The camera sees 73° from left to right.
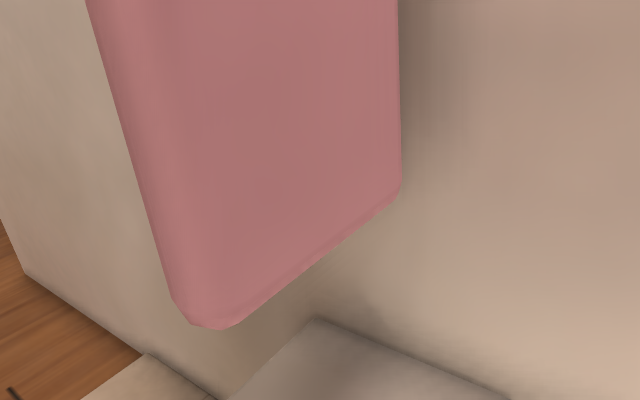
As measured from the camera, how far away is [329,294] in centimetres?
34.9

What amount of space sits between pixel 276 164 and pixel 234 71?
0.032m

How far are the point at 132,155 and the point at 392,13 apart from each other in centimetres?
11.8

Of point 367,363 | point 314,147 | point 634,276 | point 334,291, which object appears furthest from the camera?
point 334,291

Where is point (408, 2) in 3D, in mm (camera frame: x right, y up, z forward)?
(45, 101, 222)

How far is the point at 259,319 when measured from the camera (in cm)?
43.0

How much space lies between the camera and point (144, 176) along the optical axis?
0.117m

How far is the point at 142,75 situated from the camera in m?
0.104

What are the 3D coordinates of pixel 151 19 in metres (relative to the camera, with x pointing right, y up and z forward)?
(-0.039, 0.041, 0.100)

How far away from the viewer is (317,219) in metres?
0.160

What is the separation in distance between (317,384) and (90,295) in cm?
57.6

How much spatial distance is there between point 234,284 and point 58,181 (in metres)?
0.600

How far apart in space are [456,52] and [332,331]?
0.768ft

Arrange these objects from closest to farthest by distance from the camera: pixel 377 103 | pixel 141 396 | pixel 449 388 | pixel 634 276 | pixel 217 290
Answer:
1. pixel 217 290
2. pixel 377 103
3. pixel 634 276
4. pixel 449 388
5. pixel 141 396

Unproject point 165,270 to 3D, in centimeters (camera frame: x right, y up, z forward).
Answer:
(-4.8, -2.2, 13.4)

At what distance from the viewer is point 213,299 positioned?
5.17 inches

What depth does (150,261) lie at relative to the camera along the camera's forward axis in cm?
53.4

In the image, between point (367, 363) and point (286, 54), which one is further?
point (367, 363)

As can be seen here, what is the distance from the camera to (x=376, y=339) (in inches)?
13.20

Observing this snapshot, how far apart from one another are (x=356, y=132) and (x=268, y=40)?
57 mm

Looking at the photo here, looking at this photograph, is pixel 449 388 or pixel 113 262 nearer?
pixel 449 388

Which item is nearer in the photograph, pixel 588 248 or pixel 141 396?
pixel 588 248

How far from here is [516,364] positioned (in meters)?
0.266
